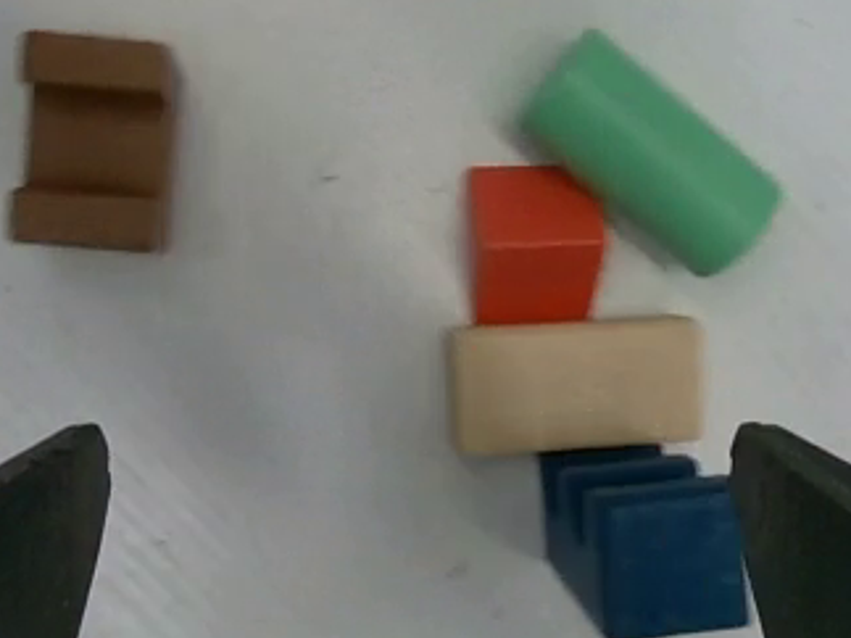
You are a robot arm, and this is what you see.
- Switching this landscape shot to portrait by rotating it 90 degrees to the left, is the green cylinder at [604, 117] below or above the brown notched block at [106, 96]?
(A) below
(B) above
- B
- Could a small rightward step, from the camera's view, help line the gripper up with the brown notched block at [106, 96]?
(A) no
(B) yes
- A
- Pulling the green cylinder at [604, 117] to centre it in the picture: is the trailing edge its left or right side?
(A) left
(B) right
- B
